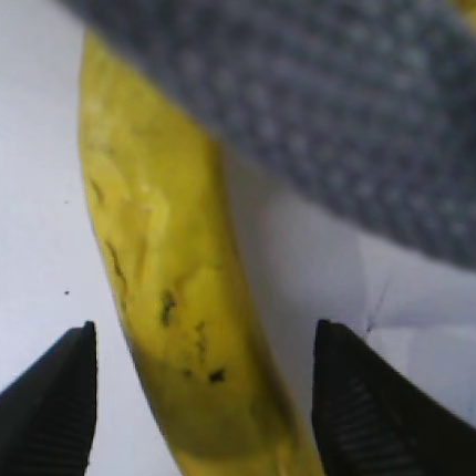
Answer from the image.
Up/down (gripper camera) from the gripper axis to the banana at 183,333: up
camera depth of the banana at 183,333: 111 mm
the banana at 183,333 lateral offset from the fingertips: left by 4 mm
